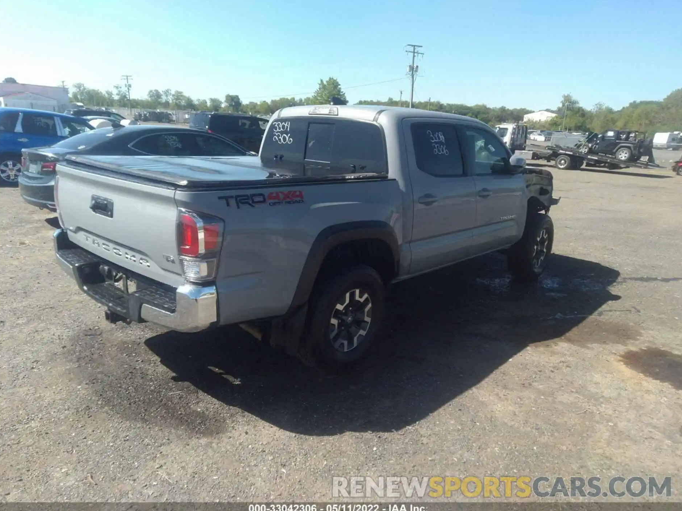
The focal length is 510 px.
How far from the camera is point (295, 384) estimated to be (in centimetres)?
383

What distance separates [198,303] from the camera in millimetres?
2905

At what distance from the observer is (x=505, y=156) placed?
18.7ft

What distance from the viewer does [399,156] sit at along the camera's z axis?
13.8 feet

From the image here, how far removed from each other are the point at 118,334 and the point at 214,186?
229 centimetres

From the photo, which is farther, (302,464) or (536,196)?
(536,196)

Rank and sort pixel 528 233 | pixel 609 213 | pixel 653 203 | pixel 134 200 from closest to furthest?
pixel 134 200 → pixel 528 233 → pixel 609 213 → pixel 653 203

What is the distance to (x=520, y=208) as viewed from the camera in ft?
19.4

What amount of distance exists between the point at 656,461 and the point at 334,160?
328 centimetres

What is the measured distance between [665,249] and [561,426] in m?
6.92

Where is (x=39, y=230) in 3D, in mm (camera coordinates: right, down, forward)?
(-4647, -379, 7884)

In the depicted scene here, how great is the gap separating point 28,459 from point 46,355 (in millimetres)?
1366

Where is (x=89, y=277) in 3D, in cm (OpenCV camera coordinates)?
(-184, 16, 374)

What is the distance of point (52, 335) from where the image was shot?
14.5ft

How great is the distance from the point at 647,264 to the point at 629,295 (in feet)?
6.26

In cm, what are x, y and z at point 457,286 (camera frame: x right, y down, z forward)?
(144, 39, 634)

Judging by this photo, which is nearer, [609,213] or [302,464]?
[302,464]

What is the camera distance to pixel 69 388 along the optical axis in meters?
3.61

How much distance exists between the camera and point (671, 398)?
382 cm

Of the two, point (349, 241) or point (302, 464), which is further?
point (349, 241)

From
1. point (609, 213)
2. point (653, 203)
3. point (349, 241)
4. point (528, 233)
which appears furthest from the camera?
point (653, 203)

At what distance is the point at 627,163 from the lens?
963 inches

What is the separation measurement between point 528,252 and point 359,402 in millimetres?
3607
